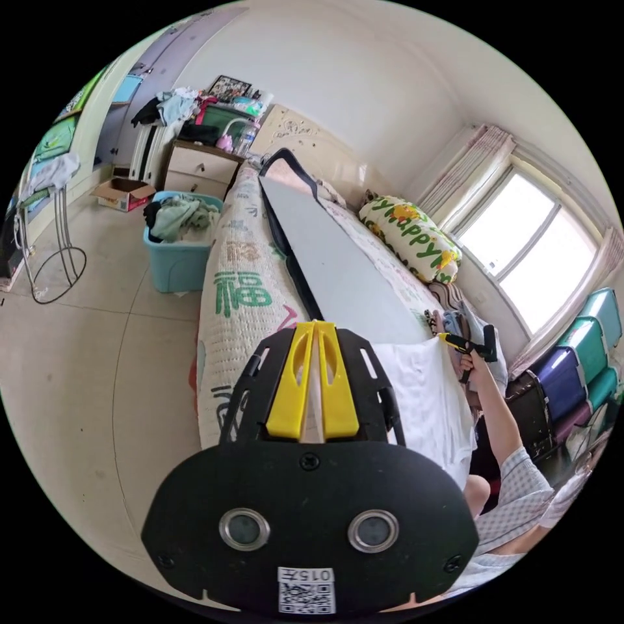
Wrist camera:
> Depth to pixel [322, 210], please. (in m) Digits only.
1.006
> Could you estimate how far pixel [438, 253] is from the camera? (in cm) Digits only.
121.9
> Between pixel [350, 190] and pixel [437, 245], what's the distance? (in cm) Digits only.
115.3
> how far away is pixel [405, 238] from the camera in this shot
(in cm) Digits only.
137.0
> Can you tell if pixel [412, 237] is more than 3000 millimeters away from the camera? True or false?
false
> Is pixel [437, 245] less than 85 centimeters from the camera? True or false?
false
